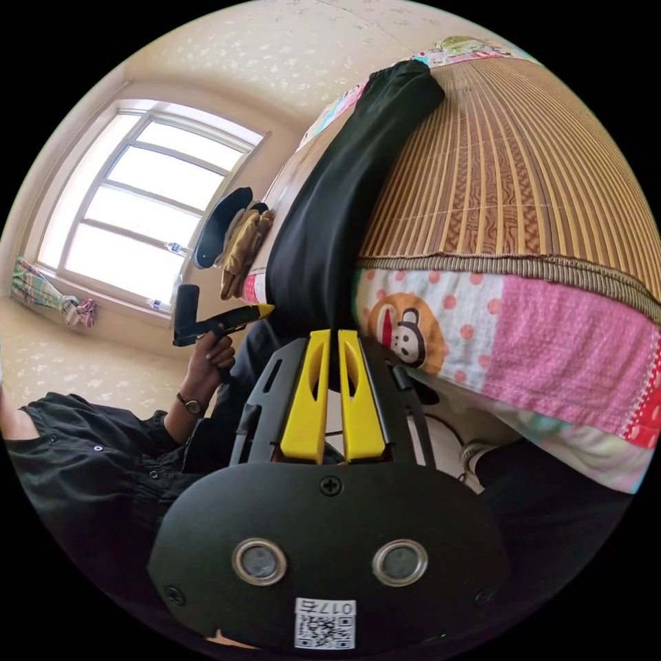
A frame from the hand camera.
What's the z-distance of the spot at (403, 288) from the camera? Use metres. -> Roughly 0.140m from the viewpoint.
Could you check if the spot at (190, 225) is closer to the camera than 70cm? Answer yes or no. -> No.
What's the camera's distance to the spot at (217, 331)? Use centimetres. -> It's 28.3cm away.
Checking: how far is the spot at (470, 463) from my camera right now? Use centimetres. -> It's 39.7cm away.
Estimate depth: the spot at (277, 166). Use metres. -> It's about 1.306m away.
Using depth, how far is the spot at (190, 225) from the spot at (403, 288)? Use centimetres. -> Just about 195.4cm.
